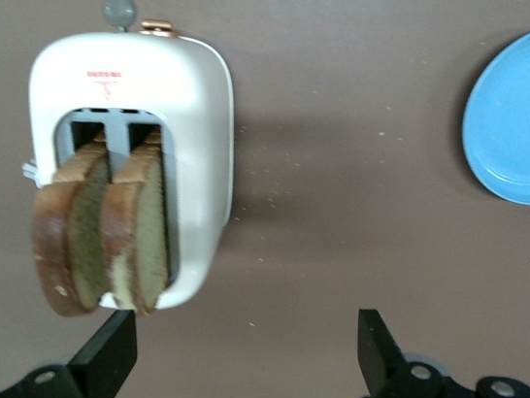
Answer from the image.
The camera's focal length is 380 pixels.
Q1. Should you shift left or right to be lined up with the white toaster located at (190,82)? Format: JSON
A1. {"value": "left"}

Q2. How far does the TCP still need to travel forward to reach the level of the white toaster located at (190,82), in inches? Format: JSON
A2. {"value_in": 4.2}

